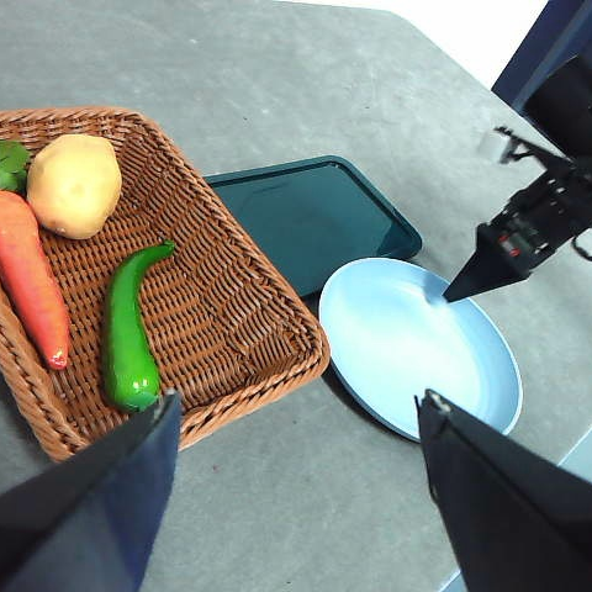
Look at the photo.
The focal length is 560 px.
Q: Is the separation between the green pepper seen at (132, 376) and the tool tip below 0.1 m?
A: no
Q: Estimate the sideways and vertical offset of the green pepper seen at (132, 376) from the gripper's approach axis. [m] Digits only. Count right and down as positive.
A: (-0.101, 0.091)
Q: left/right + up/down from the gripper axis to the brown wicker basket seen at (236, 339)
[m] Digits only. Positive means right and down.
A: (-0.049, 0.106)
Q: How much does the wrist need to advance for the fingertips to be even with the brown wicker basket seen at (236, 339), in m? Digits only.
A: 0.268
